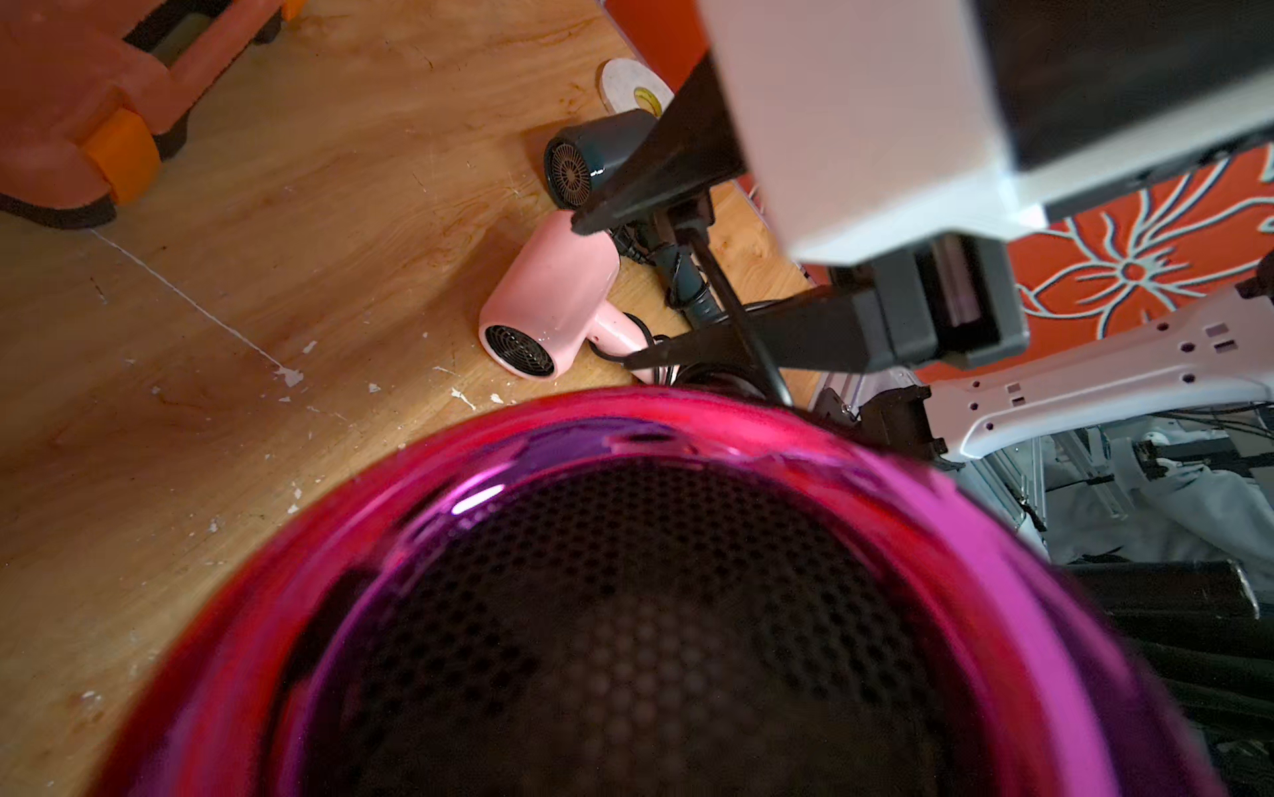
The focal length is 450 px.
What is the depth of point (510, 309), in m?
0.31
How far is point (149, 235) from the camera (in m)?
0.26
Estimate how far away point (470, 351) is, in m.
0.34
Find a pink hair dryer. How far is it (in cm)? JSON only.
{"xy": [546, 308], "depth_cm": 31.3}
